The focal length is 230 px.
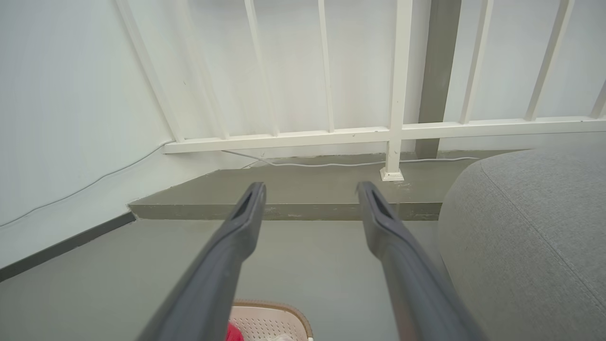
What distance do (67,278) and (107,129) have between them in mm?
487

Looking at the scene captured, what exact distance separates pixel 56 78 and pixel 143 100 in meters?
0.224

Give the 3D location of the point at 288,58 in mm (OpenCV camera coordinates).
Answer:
(-53, -414, 879)

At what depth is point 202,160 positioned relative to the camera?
3.243ft

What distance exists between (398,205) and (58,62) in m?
1.070

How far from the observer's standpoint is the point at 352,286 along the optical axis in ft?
1.854

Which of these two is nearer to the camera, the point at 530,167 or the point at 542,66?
the point at 530,167

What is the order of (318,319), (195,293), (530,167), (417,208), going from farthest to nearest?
(417,208)
(318,319)
(530,167)
(195,293)

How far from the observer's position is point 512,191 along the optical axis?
0.331 metres

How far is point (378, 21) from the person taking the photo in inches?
30.07

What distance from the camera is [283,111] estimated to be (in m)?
0.993

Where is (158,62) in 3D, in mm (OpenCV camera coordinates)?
(-483, -356, 772)

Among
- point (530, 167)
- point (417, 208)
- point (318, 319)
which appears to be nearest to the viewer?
point (530, 167)

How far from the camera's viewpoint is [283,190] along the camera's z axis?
0.828 m

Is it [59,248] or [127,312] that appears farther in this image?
[59,248]

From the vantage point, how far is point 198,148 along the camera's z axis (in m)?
0.857

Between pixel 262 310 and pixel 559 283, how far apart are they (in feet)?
1.369

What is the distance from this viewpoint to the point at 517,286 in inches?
10.82

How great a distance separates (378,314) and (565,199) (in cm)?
39.3

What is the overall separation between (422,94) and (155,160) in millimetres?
1038

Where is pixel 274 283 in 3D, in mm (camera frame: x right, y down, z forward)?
(-73, 296, 600)

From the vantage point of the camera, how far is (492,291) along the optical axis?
1.038 feet

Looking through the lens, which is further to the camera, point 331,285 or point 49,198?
point 49,198
